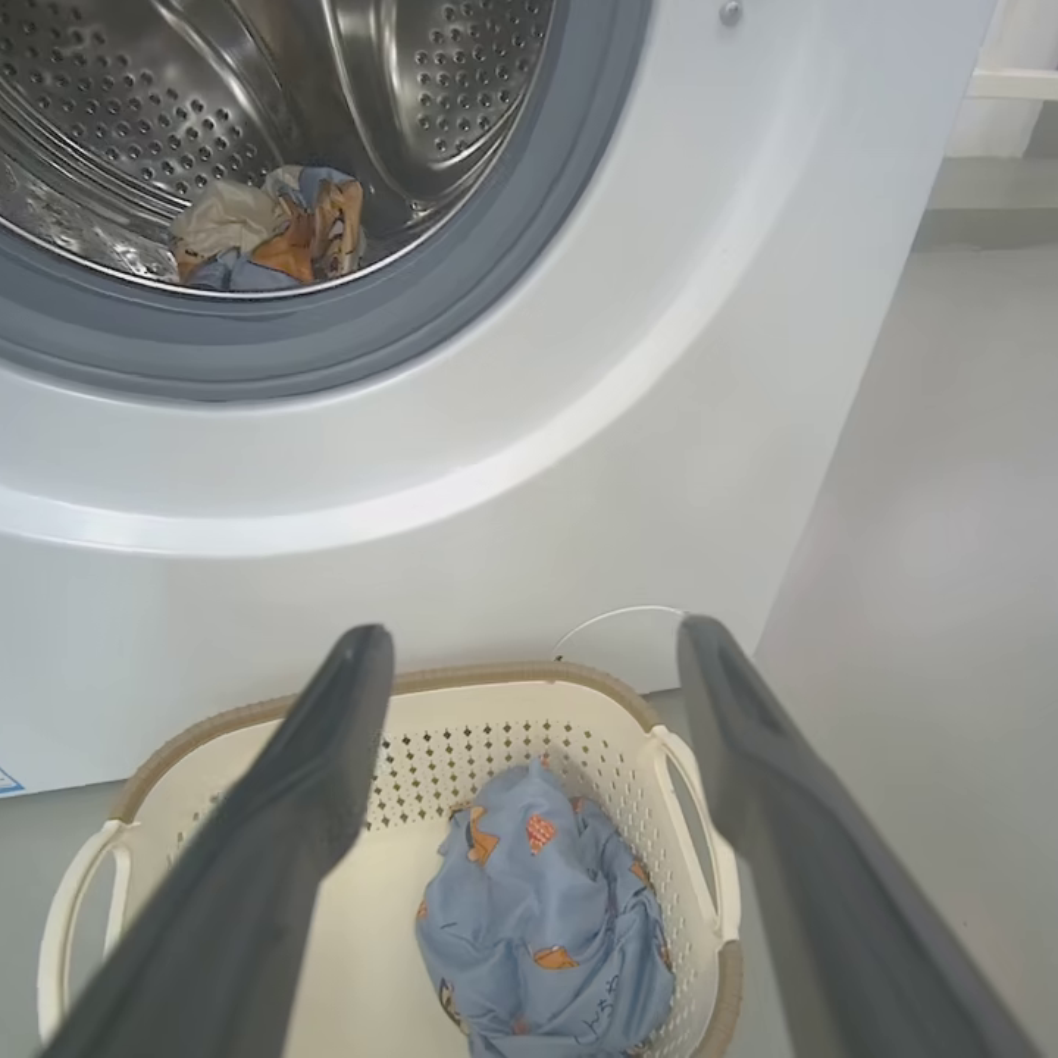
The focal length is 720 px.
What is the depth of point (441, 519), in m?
0.359
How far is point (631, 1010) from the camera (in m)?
0.359
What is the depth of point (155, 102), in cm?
49.8
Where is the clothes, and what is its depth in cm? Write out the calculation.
Position in the image: (540, 925)
Endpoints: (431, 981), (645, 874)
Span in pixels = sqrt((645 - 431)^2 + (981 - 874)^2) = 239 px
Real span: about 12.9 cm
Distance from the camera = focal length * real span / span in pixels = 720 * 12.9 / 239 = 38.9 cm
